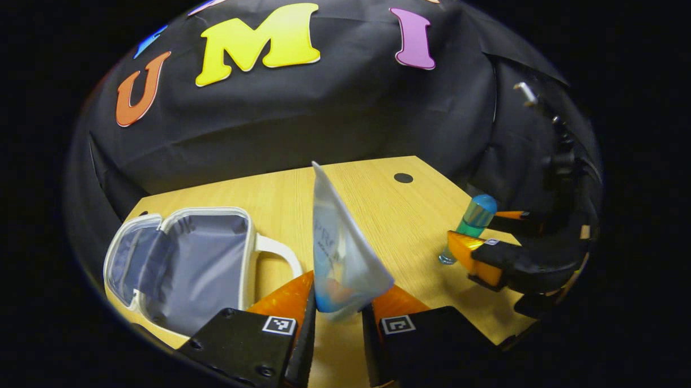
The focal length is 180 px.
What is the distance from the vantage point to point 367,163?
546 millimetres

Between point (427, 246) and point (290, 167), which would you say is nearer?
point (427, 246)

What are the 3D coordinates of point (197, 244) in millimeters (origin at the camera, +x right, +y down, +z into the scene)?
(-282, 109, 246)

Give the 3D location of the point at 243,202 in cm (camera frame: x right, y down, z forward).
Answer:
(-24.8, 2.2, 38.8)

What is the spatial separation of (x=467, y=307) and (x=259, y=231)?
39.9cm

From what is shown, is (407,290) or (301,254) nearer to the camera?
(407,290)

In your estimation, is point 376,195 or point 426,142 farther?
point 426,142

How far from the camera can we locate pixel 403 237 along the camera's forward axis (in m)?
0.302

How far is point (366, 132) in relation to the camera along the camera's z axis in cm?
50.0

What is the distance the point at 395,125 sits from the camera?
1.656 feet

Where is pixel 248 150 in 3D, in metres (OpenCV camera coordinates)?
(-0.268, -0.138, 0.437)

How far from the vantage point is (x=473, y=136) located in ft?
1.802

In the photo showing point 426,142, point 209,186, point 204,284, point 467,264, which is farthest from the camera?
point 426,142

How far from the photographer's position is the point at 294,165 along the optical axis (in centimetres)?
51.3

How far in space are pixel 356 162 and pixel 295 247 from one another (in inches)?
14.28

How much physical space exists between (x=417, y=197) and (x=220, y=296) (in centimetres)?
45.4

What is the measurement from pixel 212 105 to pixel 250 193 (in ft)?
0.986

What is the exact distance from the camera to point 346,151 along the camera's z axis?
52.7 cm

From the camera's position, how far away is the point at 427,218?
0.341m

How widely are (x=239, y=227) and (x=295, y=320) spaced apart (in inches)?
10.50

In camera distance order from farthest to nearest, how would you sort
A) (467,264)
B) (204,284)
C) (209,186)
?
(209,186) → (204,284) → (467,264)

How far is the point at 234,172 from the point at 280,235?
307 millimetres

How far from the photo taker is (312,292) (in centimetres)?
10.5
